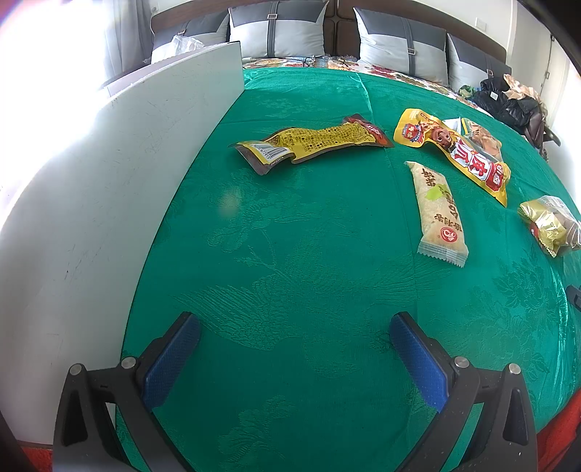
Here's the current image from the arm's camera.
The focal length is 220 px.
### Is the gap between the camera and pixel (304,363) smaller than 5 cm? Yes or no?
no

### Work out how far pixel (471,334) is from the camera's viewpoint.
around 9.9 cm

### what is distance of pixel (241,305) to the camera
around 11.5 cm

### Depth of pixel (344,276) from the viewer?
around 12.4 cm

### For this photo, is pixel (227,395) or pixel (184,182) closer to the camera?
pixel (227,395)

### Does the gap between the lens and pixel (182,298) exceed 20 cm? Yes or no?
no

